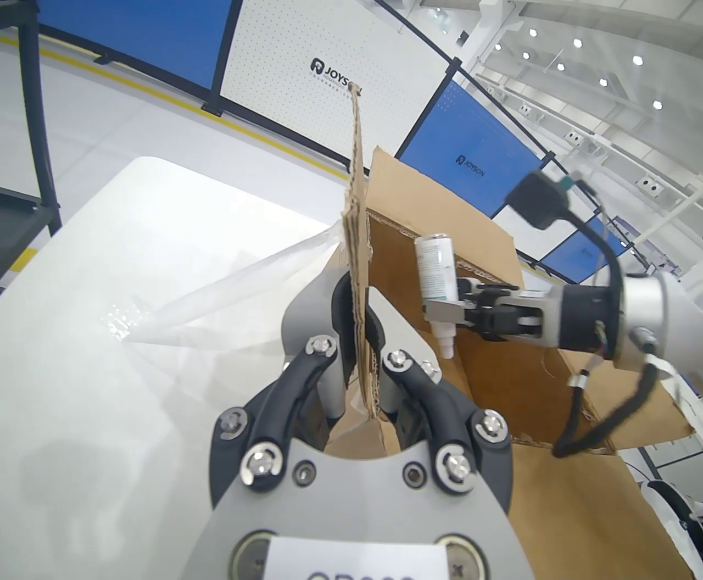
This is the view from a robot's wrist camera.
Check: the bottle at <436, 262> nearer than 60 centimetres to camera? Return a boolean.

true

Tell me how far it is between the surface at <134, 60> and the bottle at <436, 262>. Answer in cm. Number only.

258.6

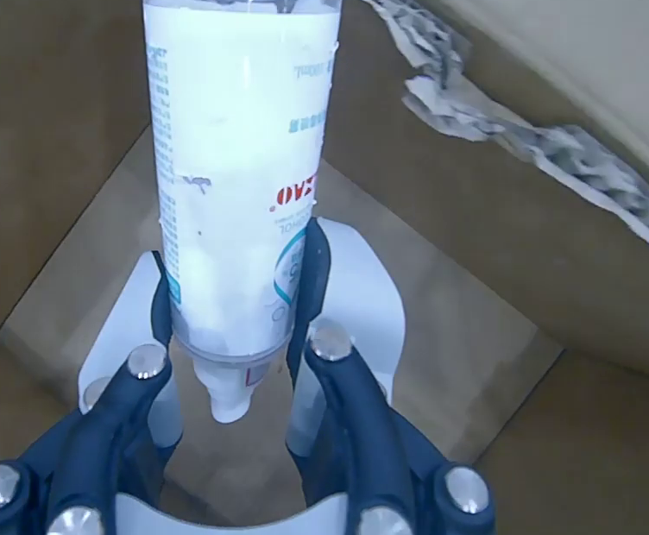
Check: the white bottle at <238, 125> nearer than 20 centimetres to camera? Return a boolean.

true

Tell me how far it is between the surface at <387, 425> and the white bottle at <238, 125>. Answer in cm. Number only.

6.1

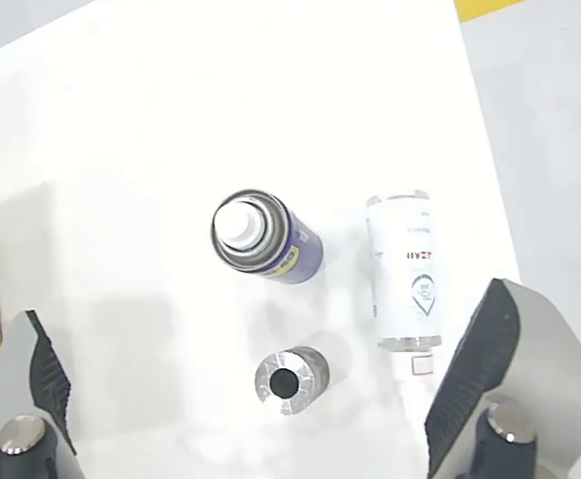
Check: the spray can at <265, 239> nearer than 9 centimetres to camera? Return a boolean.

false

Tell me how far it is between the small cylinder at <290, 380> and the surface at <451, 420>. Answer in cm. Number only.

18.3

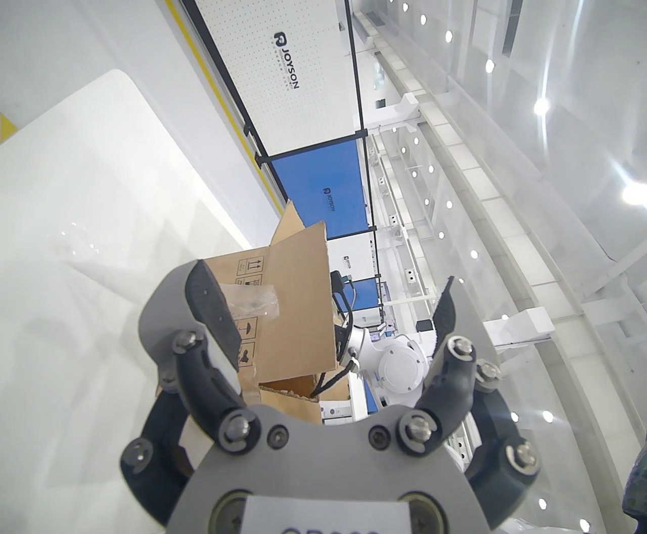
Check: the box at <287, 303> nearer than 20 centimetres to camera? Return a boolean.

false

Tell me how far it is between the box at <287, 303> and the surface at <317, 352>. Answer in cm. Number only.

8.8

